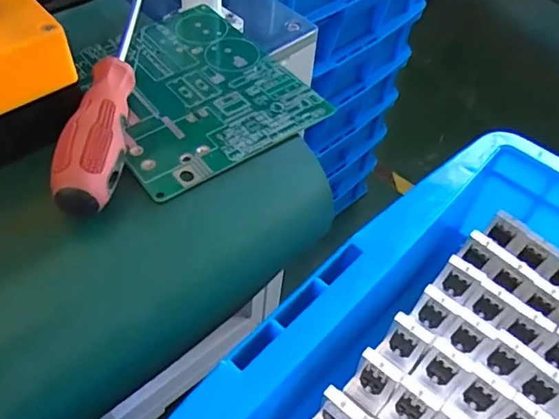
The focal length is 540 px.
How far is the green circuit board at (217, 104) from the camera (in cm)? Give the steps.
Endpoints: (125, 164), (296, 76)
Real span ≈ 11.9 cm
Apparent span = √((296 - 125)² + (164 - 76)²) = 192 px
Distance from the camera = focal length × real span / apparent span = 540 × 11.9 / 192 = 33.5 cm
